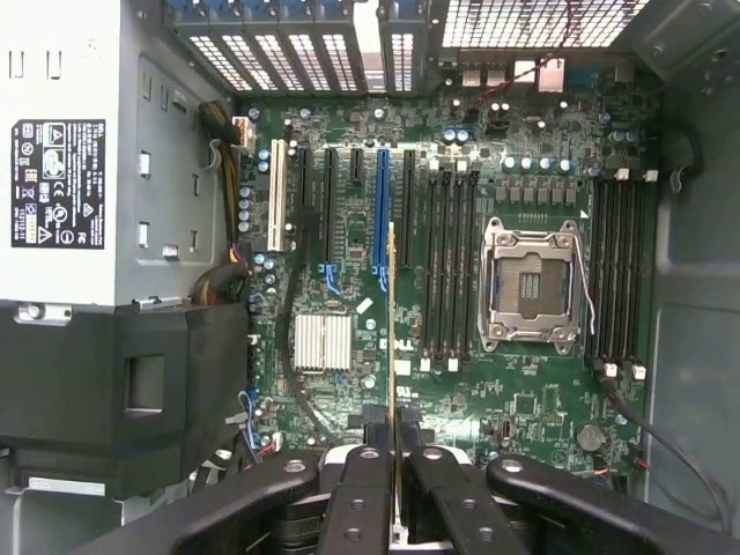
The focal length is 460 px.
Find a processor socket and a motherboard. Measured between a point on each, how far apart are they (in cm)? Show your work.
Processor socket: pixel (532, 285), depth ≈ 34.7 cm
Motherboard: pixel (520, 406), depth ≈ 35.3 cm
Offset across the image ≈ 9.5 cm
Depth offset = 35.3 - 34.7 = 0.6 cm
Total distance = √(offset across the image² + depth offset²) = √(9.5² + 0.6²) = 9.5 cm
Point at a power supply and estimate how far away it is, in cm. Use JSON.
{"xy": [71, 139], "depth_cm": 22.4}
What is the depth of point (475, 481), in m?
0.104
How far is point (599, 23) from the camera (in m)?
0.277
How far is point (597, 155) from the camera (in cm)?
34.3
